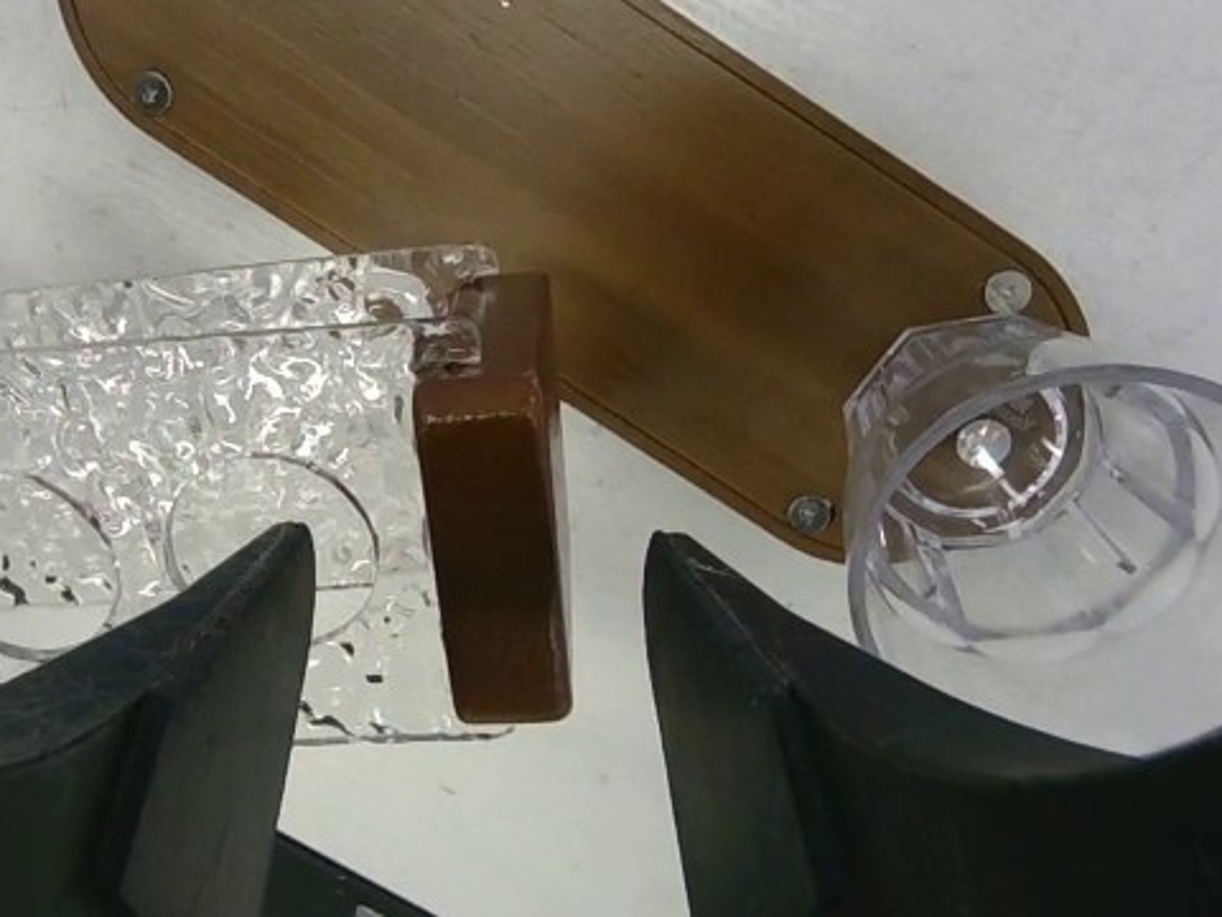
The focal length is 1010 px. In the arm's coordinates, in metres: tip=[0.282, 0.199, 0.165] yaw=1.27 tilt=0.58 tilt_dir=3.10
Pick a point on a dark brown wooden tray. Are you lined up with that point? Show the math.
Dark brown wooden tray: pixel (388, 57)
Going straight down, the gripper lands at: (474, 550)
Gap right in the picture ≈ -0.047 m
Gap up in the picture ≈ 0.074 m
Picture right, in the arm's axes = (cos(yaw), sin(yaw)) = (cos(1.27), sin(1.27)) = (0.296, 0.955)
Picture up, in the arm's axes = (-sin(yaw), cos(yaw)) = (-0.955, 0.296)
Move = gap right × picture right + gap up × picture up = -0.047 × (0.296, 0.955) + 0.074 × (-0.955, 0.296) = (-0.085, -0.023) m
Goal = tip + move = (0.282, 0.199) + (-0.085, -0.023) = (0.197, 0.176) m
Length of the move = √((-0.085)² + (-0.023)²) = 0.088 m
Lined up (within 0.02 m)? 0.088 ≥ 0.02, so no
